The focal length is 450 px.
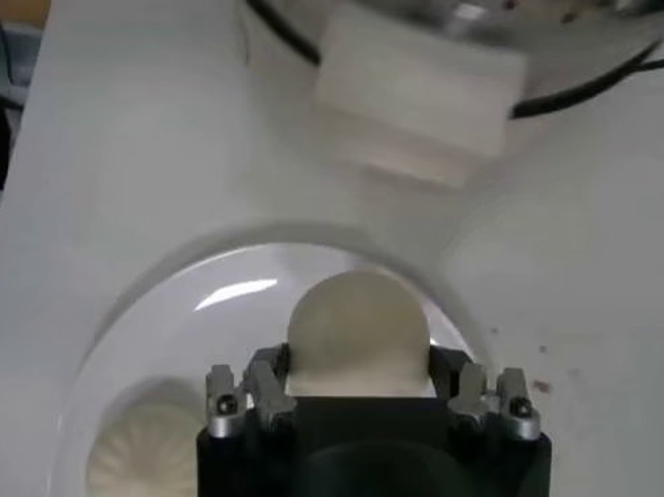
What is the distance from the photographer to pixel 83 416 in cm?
30.7

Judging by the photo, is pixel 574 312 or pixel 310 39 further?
pixel 574 312

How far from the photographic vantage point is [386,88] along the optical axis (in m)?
0.179

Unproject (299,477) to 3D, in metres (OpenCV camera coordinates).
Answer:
(-0.009, 0.064, 0.125)

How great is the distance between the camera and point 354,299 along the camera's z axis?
236 millimetres

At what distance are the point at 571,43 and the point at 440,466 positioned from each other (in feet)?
0.548

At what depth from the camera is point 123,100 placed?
1.218 ft

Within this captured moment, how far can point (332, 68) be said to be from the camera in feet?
0.587

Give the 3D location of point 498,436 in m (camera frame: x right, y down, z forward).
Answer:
(0.055, 0.062, 0.145)

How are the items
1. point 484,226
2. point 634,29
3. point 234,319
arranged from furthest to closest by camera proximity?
1. point 484,226
2. point 234,319
3. point 634,29

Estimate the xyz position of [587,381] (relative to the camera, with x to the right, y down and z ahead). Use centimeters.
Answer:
(20.3, 10.6, 35.1)

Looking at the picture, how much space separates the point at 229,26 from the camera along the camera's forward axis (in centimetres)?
39.0

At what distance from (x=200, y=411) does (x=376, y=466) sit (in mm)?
234

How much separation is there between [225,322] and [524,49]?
25.9 cm

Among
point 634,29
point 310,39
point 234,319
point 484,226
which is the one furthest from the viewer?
point 484,226

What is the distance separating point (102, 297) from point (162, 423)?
0.111 m

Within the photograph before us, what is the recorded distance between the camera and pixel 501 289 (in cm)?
36.1

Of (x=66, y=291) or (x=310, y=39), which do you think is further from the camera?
(x=66, y=291)

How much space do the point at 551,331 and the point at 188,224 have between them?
302mm

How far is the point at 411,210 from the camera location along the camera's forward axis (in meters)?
0.369

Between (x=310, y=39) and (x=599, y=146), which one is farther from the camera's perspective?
(x=599, y=146)

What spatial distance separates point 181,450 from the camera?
285 mm
